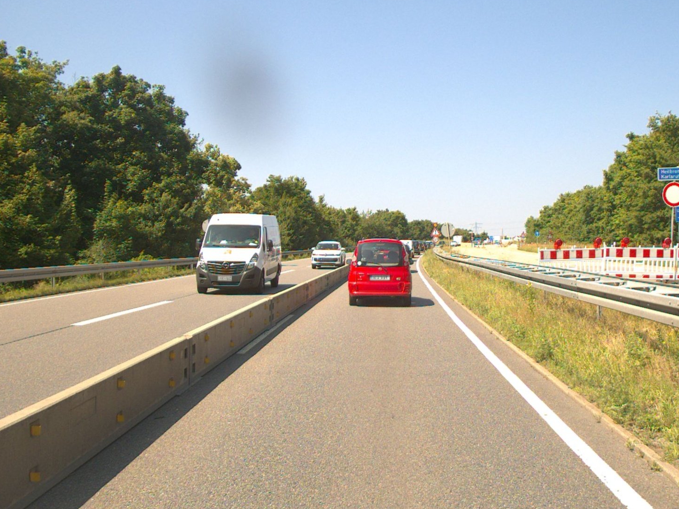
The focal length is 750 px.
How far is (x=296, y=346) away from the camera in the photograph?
11438 millimetres

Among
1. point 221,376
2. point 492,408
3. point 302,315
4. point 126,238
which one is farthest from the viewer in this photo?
point 126,238

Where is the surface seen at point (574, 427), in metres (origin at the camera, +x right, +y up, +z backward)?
(2.05, -1.44, -6.48)

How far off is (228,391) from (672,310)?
15.7 ft

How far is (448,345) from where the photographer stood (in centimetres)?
1155

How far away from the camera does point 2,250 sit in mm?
29975

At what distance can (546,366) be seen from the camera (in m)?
9.16

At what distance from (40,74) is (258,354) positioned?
37589 millimetres

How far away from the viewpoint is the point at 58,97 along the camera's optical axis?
46503 mm

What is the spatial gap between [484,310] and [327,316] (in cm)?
339

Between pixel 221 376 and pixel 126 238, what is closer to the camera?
pixel 221 376

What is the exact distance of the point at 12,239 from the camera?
30.4m

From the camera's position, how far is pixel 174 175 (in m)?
47.7

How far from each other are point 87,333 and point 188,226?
35.1 metres

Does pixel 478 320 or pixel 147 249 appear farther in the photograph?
pixel 147 249

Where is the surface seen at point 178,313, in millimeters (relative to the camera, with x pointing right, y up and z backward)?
(-3535, -1239, -16871)

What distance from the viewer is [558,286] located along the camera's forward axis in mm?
12999

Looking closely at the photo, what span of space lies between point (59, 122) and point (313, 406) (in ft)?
157

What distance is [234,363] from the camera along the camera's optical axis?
9885 millimetres

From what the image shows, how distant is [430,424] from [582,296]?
5.61 meters

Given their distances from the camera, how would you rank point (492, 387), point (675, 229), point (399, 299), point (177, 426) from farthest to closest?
point (675, 229), point (399, 299), point (492, 387), point (177, 426)

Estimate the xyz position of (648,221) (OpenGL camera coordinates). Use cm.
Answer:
(2479, 249, -5914)

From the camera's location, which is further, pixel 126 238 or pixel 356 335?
pixel 126 238
